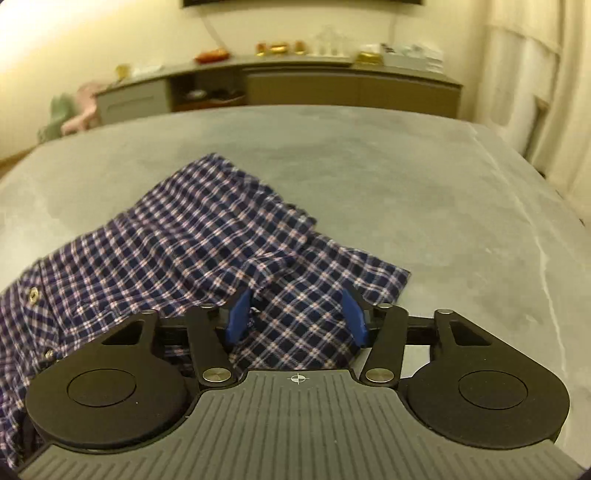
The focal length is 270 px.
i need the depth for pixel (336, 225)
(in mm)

Estimated at 243 mm.

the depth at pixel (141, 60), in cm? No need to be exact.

136 cm, roughly.

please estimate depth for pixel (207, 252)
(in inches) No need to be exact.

Around 7 in.

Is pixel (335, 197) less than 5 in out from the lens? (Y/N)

N

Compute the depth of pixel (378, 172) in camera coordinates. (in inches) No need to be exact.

12 in or so.

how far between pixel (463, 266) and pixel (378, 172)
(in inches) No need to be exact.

About 6 in.

